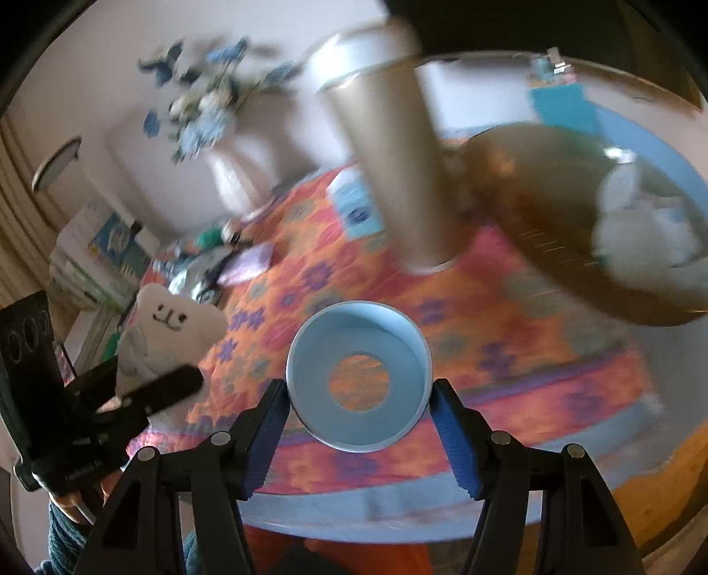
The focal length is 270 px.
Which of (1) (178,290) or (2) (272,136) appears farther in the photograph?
(2) (272,136)

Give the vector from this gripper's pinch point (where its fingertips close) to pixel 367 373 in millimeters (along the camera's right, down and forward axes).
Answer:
(6, 6, 64)

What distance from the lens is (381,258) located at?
0.26 m

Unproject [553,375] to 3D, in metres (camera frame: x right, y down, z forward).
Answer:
(0.126, 0.040, 0.139)

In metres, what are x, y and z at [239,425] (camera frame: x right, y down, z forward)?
(-0.039, 0.037, 0.079)

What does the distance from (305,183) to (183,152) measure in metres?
0.23

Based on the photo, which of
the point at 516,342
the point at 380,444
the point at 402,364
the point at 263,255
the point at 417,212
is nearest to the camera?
the point at 380,444

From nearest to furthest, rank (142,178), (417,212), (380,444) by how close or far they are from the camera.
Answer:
(380,444), (417,212), (142,178)

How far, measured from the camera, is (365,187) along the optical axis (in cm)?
19.4

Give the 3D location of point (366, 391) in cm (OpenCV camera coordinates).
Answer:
(0.6, 5.4, 18.5)

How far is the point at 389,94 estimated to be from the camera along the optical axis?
118 millimetres

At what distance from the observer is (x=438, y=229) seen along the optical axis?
0.20 metres

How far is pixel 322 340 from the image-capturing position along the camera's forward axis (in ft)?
0.41

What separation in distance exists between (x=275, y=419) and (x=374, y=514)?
10.0 cm

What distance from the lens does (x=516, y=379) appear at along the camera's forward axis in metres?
0.15

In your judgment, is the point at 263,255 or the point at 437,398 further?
the point at 263,255

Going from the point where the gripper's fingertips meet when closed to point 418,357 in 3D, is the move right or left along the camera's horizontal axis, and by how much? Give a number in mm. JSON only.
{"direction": "right", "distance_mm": 26}

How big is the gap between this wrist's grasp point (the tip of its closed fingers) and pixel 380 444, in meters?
0.04

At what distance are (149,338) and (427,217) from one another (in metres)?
0.20

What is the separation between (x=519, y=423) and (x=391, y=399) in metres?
0.09

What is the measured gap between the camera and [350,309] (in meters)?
0.12

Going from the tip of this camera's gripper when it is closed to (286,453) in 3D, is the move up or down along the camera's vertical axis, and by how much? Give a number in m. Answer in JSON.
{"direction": "down", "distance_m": 0.066}

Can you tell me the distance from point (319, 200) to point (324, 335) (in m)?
0.32

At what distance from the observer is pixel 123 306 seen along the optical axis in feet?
1.71

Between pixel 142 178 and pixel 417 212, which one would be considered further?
pixel 142 178

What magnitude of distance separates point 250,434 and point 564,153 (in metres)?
0.36

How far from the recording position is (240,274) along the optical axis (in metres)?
0.33
